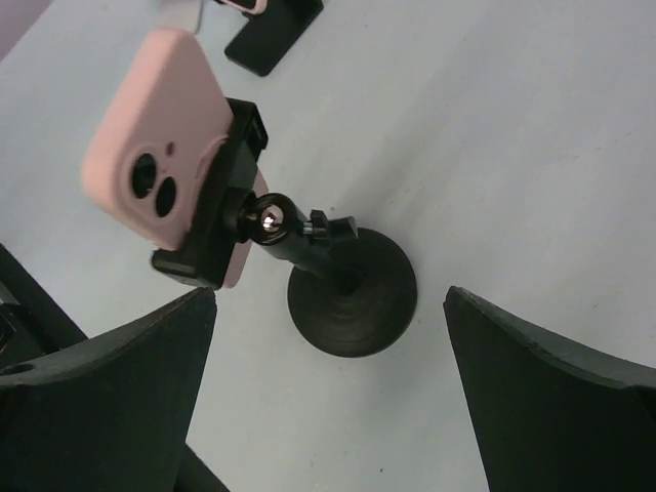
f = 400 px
Q: If you had to point to where the pink phone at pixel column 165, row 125 is, would you point right or left of centre? Format: JSON
A: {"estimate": "left"}
Q: With pixel x growing to the right, is the pink phone's x-coordinate larger or smaller than the gripper's in the camera image? Format: JSON
A: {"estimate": "smaller"}
